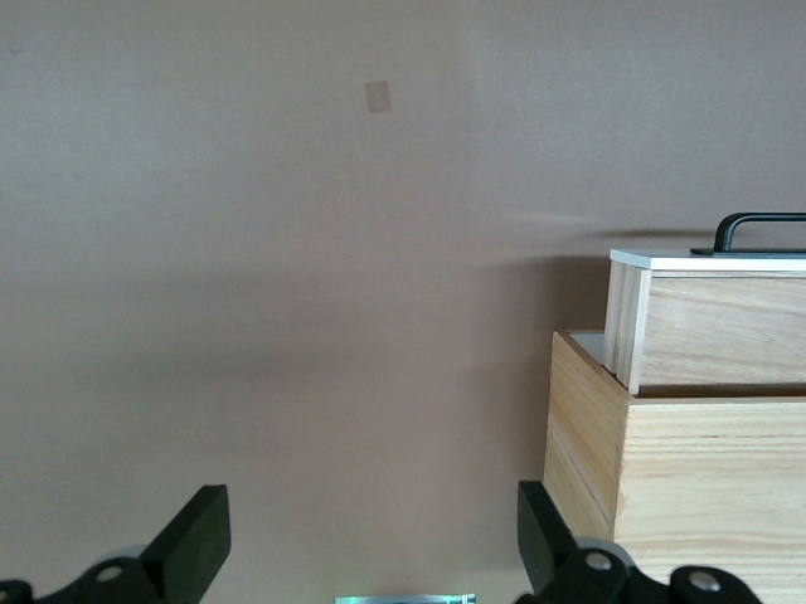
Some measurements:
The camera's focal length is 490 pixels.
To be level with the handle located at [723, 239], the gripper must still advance 0.279 metres.
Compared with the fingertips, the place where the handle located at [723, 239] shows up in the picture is higher.
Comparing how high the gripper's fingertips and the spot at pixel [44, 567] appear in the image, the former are higher.
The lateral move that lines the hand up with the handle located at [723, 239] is 0.293 metres to the right.
